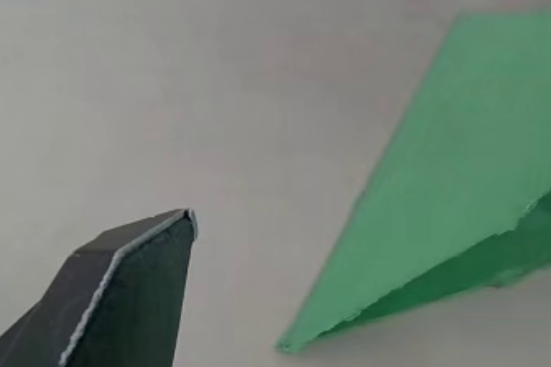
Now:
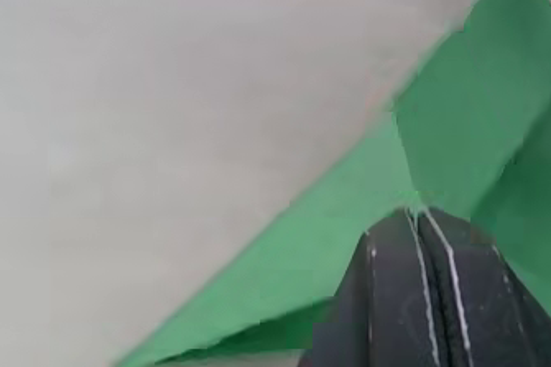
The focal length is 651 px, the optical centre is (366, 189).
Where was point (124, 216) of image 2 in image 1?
[198, 145]
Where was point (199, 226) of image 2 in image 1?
[256, 158]
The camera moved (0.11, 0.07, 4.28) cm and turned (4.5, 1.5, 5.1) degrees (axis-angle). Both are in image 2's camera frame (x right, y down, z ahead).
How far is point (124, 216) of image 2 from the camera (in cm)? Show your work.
Same point in image 1: (198, 145)
Lens distortion: small
Corrected for the turn = (198, 145) rotated by (-4.5, -1.5, -5.1) degrees = (179, 212)
Shift in x = 179 − 124 = 55 px
Pixels from centre = 179 − 366 = -187 px
Depth = (focal length × move right − pixels from centre × move ahead) ÷ shift = (651 × 0.11 − (-187) × 4.28) ÷ 55 = (71.61 − (-800.36)) ÷ 55 = 871.97 ÷ 55 = 15.9 cm
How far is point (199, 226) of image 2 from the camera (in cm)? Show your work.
Same point in image 1: (256, 158)
Lens distortion: small
Corrected for the turn = (256, 158) rotated by (-4.5, -1.5, -5.1) degrees = (238, 220)
Shift in x = 238 − 199 = 39 px
Pixels from centre = 238 − 366 = -128 px
Depth = (focal length × move right − pixels from centre × move ahead) ÷ shift = (651 × 0.11 − (-128) × 4.28) ÷ 39 = (71.61 − (-547.84)) ÷ 39 = 619.45 ÷ 39 = 15.9 cm
